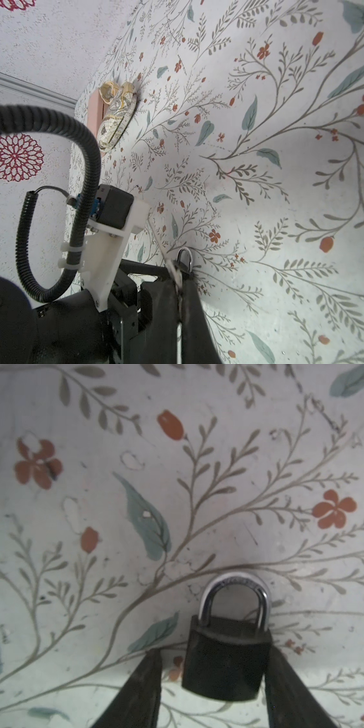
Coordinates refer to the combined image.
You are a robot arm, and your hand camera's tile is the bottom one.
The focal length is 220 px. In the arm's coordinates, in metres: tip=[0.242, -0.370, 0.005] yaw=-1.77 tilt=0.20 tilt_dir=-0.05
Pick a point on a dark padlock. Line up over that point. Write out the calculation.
Dark padlock: pixel (225, 668)
Spot straight below the gripper: (213, 661)
Gap right in the picture ≈ 0.005 m
Gap up in the picture ≈ 0.007 m (measured in the arm's xy plane; from this camera angle, the point appears below the landing spot)
Picture right, in the arm's axes = (cos(yaw), sin(yaw)) = (cos(-1.77), sin(-1.77)) = (-0.198, -0.980)
Picture up, in the arm's axes = (-sin(yaw), cos(yaw)) = (0.980, -0.198)
Move = gap right × picture right + gap up × picture up = 0.005 × (-0.198, -0.980) + 0.007 × (0.980, -0.198) = (0.006, -0.006) m
Target = tip + move = (0.242, -0.370) + (0.006, -0.006) = (0.248, -0.376) m
Distance to move = √(0.006² + (-0.006)²) = 0.008 m
Already lined up (within 0.02 m)? 0.008 < 0.02, so yes
